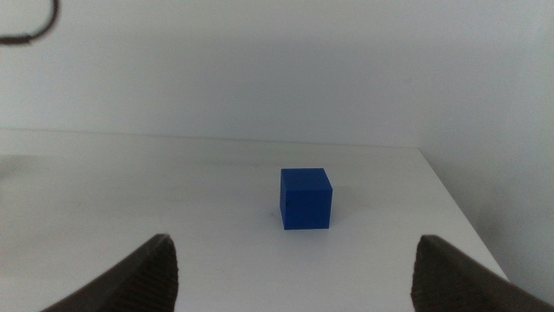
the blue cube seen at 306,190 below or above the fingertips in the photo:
above
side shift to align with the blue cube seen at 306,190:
right 26 mm
